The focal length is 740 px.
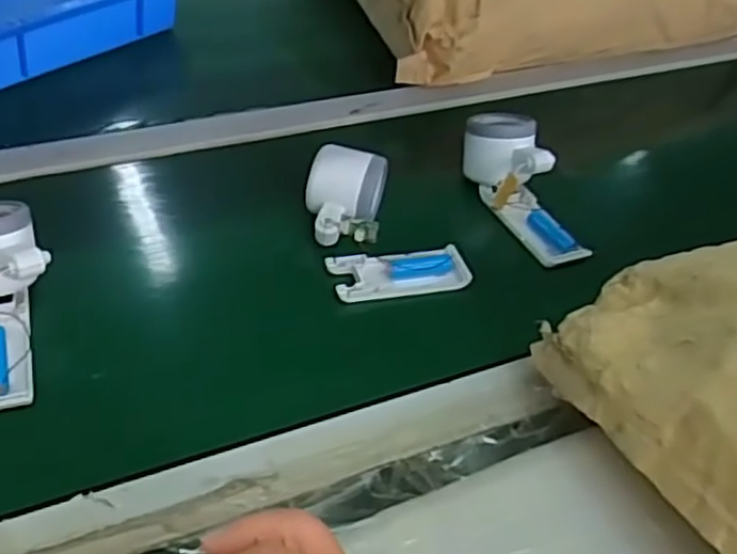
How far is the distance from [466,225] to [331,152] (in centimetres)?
15.7

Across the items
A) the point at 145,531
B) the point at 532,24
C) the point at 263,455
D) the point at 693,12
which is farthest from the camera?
the point at 693,12

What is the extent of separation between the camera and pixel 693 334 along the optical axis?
1.387ft

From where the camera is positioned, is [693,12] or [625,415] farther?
[693,12]

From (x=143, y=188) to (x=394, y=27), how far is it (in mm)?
318

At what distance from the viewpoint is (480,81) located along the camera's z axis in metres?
0.789

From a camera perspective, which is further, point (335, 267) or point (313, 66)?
point (313, 66)

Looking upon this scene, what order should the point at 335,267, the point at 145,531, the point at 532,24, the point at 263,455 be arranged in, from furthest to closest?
the point at 532,24
the point at 335,267
the point at 263,455
the point at 145,531

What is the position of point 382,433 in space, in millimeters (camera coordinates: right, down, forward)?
(7, 94, 466)

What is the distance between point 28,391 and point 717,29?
2.746 feet

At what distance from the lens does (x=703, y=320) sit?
423mm

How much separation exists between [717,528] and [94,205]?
496 mm

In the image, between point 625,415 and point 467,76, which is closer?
point 625,415

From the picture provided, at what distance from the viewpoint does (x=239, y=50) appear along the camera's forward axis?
829 millimetres

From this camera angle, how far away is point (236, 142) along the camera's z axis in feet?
2.208

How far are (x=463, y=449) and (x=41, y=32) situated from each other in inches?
21.27

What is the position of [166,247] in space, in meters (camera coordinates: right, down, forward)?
(-0.172, -0.025, 0.618)

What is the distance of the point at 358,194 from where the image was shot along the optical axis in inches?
22.77

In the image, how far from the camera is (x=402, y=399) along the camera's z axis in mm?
490

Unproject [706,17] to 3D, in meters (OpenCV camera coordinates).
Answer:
(0.373, -0.291, 0.860)

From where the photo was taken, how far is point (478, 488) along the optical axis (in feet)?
1.473

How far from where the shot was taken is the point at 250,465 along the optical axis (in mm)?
439

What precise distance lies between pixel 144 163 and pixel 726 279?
0.458 metres
